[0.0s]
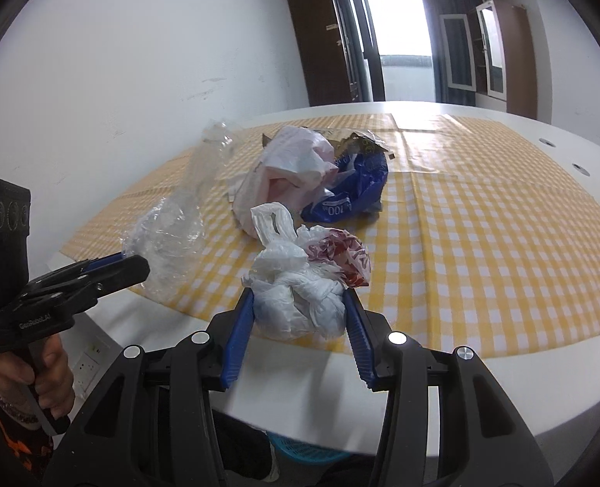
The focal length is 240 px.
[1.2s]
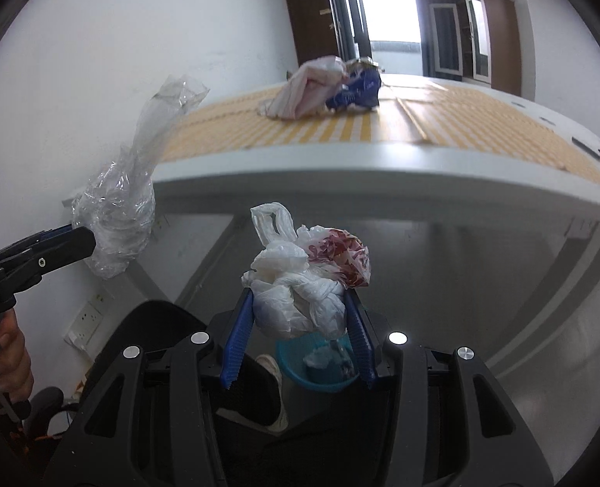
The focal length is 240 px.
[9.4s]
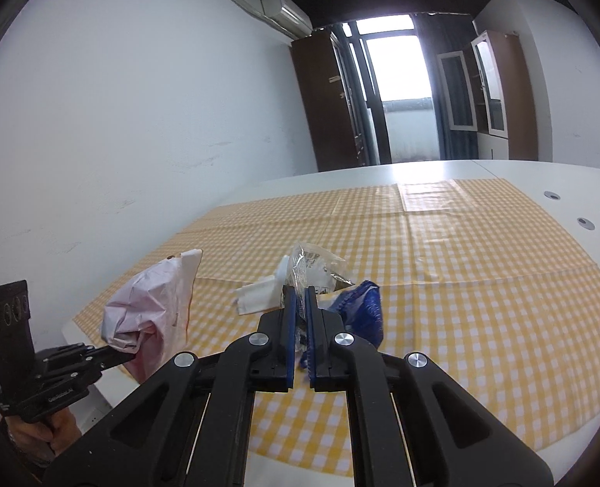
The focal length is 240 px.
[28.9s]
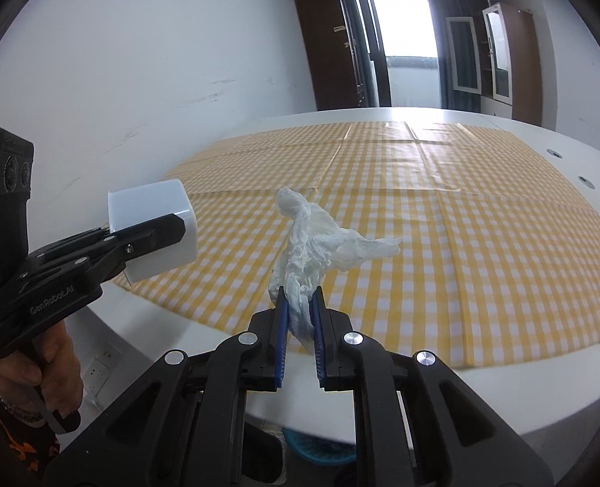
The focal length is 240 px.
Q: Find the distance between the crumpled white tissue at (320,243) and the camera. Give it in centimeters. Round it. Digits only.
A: 14
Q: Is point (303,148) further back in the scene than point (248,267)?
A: yep
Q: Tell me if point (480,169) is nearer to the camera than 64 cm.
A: yep
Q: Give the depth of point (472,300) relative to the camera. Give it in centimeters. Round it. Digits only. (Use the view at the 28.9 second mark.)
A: 18
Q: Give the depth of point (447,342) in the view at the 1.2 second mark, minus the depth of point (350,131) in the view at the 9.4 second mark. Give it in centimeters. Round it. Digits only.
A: -144
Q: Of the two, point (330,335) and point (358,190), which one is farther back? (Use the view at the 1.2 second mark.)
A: point (358,190)
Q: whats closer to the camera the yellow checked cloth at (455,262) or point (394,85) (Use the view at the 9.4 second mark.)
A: yellow checked cloth at (455,262)
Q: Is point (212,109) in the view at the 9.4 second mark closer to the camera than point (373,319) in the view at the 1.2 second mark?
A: nope
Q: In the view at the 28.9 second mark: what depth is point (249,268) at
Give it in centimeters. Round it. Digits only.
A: 28
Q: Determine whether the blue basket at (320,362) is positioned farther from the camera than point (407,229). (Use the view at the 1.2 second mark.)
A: nope
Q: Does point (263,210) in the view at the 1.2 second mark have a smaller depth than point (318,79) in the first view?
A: yep
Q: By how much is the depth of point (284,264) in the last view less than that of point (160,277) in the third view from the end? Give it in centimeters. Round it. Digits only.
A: 72
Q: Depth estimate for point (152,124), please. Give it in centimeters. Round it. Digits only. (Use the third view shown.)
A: 72
